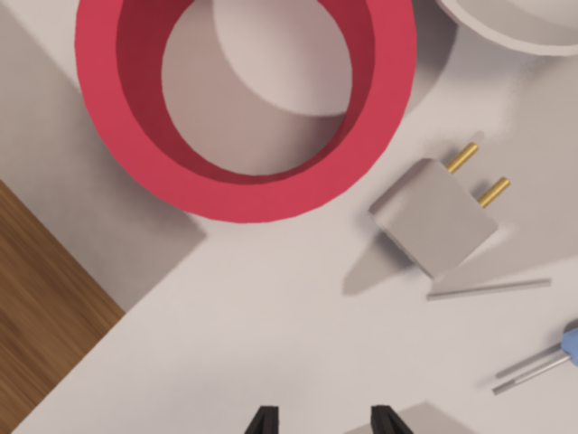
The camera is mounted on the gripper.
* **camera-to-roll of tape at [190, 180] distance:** 5.3in
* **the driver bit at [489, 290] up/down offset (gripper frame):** up by 0.7in
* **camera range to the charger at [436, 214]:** 6.6in
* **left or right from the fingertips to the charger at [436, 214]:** right
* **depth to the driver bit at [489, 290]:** 7.4in
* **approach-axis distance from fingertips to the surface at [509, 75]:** 2.5in
